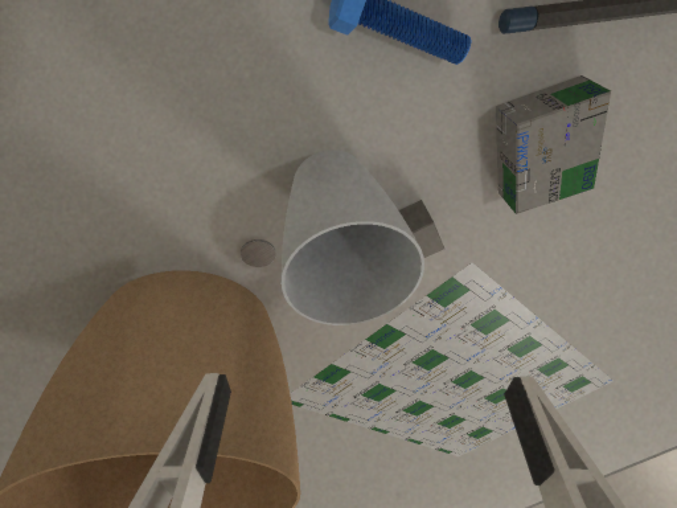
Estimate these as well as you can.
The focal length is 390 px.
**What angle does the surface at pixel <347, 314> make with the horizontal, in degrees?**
88°

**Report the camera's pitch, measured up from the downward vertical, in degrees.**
42°

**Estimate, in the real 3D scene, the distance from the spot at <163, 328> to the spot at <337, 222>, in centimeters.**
11 centimetres

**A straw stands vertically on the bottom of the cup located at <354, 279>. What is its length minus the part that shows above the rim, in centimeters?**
7 centimetres

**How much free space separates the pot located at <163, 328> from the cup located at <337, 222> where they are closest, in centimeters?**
5 centimetres

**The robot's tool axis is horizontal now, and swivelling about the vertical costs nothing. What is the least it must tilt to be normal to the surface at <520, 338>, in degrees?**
90°

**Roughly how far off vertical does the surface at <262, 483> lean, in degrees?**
2°

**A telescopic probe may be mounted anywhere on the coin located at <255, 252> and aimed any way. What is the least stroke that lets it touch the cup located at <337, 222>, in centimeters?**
3 centimetres

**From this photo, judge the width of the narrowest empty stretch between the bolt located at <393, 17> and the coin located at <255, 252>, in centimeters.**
12 centimetres

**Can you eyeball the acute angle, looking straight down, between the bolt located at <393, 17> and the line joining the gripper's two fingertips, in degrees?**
20°

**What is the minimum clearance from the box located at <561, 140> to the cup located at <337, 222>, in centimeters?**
7 centimetres

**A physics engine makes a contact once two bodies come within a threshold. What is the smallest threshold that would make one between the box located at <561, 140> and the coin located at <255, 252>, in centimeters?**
14 centimetres

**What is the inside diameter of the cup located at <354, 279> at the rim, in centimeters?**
6 centimetres

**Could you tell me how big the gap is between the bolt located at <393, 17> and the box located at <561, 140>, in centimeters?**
4 centimetres

